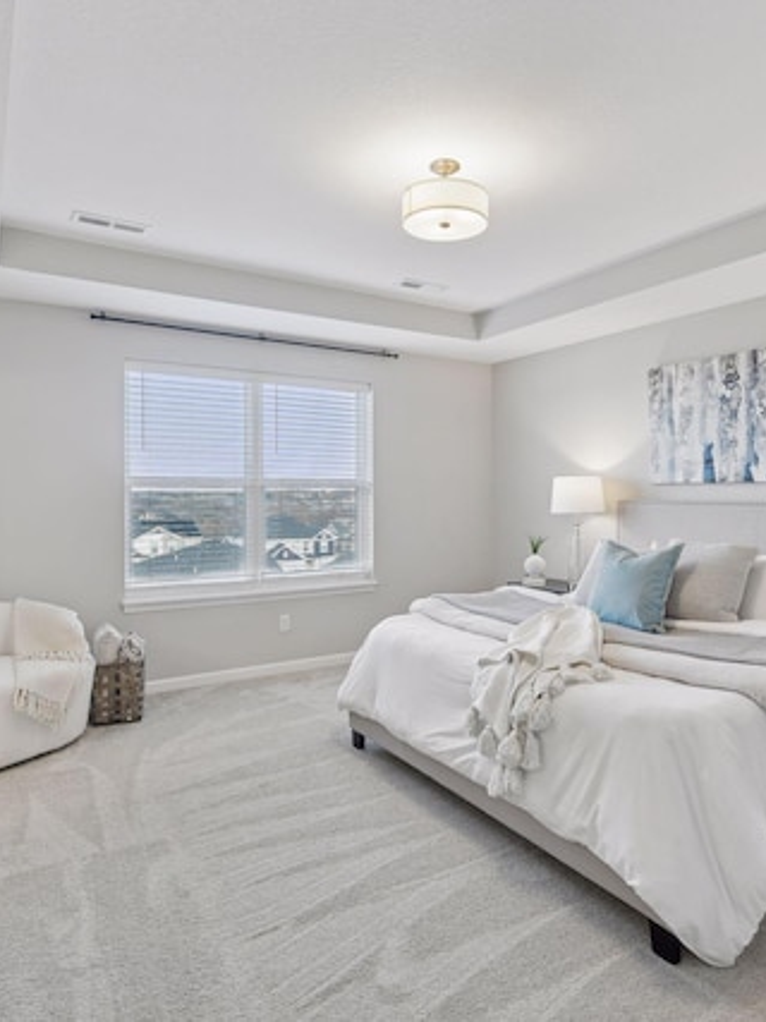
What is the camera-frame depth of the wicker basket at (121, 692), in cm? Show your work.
Edge pixels: (117, 661), (117, 724)
Actual span across the view ≈ 35.0 cm
Span in the image = 724 - 661 = 63 px
Focal length ≈ 730 px
Distance = focal length · actual span / span in the image = 730 · 35.0 / 63 = 405.6 cm
